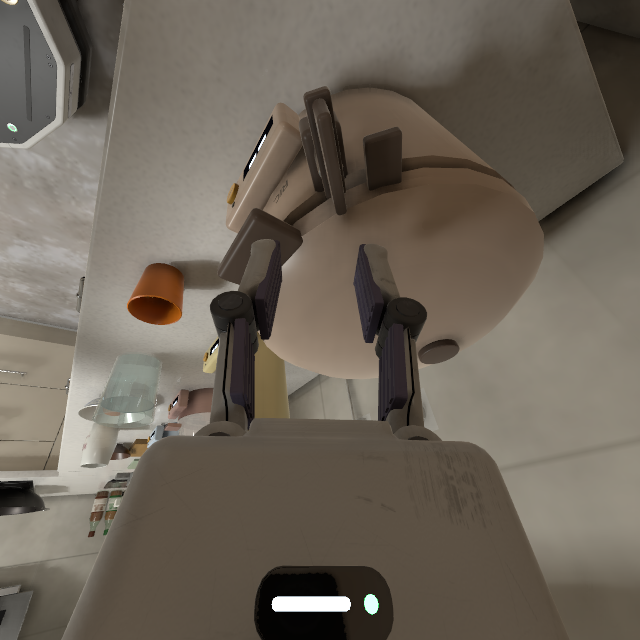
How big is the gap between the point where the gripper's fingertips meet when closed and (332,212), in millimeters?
61

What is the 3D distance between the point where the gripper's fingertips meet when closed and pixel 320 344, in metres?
0.12

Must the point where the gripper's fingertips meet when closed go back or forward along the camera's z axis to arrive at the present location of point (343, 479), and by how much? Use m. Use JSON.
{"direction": "back", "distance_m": 0.085}

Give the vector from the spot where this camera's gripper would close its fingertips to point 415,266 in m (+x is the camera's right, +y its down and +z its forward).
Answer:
(0.064, -0.016, 0.052)

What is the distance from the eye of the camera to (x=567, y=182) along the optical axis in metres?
0.40

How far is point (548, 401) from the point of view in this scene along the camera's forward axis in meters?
0.39

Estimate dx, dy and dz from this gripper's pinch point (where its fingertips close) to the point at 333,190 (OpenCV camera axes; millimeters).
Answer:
(7, -44, 3)

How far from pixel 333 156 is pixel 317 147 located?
19 mm

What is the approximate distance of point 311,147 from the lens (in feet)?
0.55

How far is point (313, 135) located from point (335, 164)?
2.1cm

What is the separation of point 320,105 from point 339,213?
47mm

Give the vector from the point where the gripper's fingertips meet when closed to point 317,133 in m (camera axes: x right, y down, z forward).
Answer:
(-0.001, -0.069, -0.002)

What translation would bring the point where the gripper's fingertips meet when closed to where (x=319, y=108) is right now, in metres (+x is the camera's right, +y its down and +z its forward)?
(0.000, -0.068, -0.019)

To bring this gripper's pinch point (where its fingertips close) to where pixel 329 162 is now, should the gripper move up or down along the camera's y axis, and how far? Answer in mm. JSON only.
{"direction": "up", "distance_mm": 52}

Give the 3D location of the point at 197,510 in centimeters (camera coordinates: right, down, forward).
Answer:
(-2.0, 3.1, 4.6)

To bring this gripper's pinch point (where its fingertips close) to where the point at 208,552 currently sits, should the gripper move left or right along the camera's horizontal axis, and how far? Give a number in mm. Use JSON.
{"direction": "left", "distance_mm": 16}

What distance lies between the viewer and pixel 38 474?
134.2cm

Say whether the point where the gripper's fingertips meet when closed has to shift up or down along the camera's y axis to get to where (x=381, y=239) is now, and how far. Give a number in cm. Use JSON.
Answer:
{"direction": "up", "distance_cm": 3.0}

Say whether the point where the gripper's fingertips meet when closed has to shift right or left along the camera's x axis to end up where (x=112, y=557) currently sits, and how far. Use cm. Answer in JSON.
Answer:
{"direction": "left", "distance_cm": 3.0}

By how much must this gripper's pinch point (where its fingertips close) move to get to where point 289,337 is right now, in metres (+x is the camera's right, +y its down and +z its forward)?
(-0.025, 0.034, 0.104)
